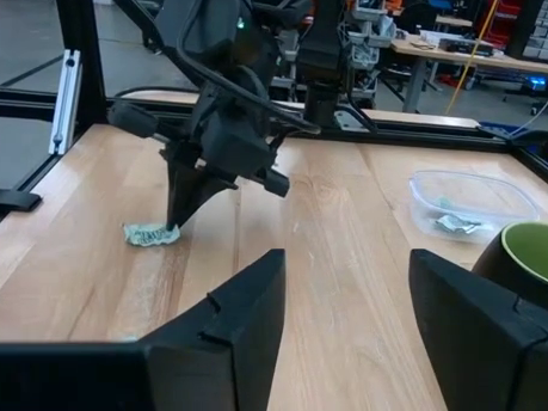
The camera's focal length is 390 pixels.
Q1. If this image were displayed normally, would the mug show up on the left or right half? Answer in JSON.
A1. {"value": "right"}

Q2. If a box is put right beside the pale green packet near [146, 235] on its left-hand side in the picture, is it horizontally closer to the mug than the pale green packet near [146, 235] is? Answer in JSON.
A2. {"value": "no"}

